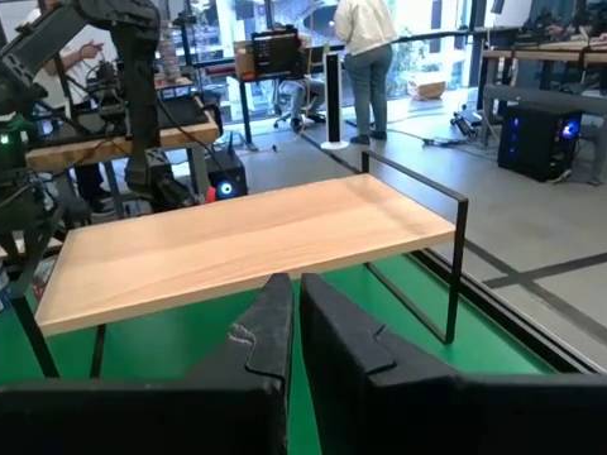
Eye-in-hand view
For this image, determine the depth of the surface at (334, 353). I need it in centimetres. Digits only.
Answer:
7.2
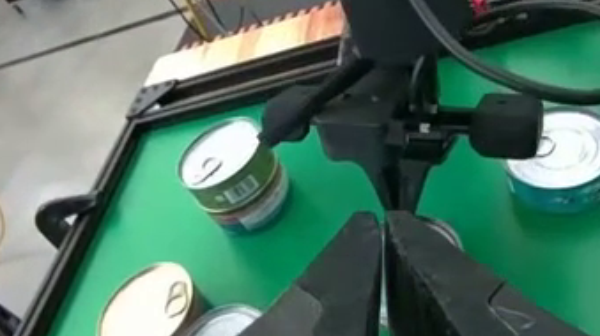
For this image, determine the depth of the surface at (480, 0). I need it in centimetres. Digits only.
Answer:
58.4
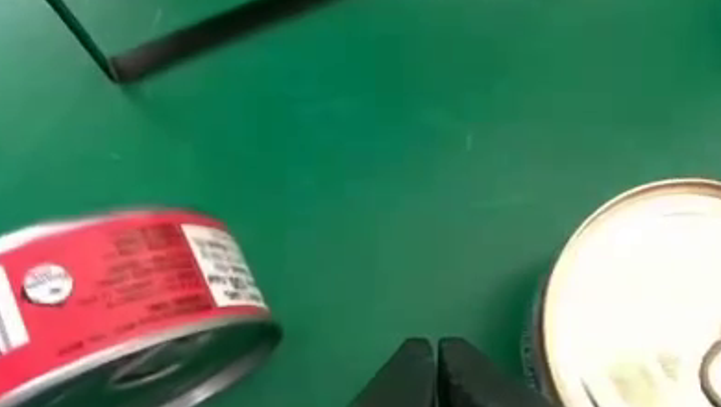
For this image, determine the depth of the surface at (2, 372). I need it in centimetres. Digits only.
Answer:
10.8
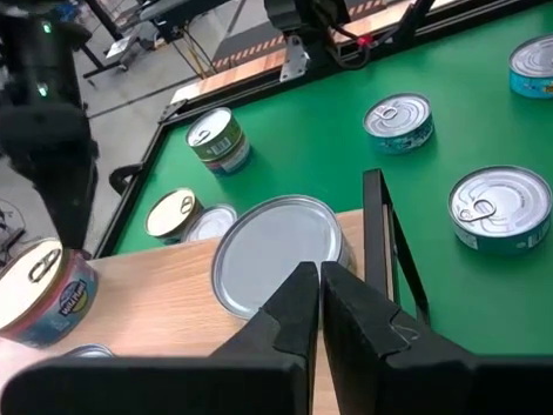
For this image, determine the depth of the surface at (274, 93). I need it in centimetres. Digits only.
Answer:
71.6
